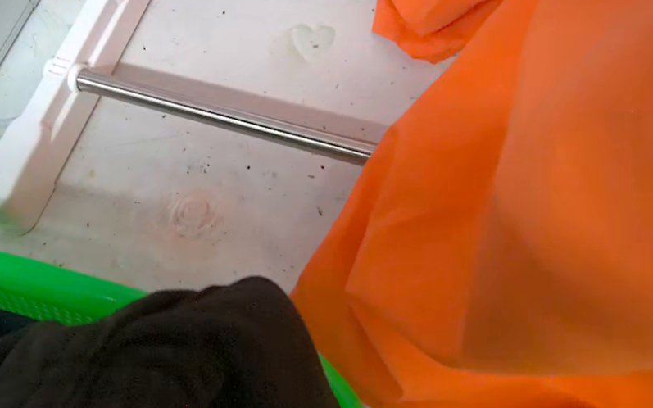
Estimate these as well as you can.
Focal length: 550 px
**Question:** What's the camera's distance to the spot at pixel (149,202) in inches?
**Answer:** 15.2 inches

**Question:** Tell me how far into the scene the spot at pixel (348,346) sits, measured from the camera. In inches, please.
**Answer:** 13.0 inches

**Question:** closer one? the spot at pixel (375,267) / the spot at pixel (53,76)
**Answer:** The spot at pixel (375,267)

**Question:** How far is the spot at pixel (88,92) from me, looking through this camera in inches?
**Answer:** 15.5 inches

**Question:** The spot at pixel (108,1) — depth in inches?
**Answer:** 15.6 inches

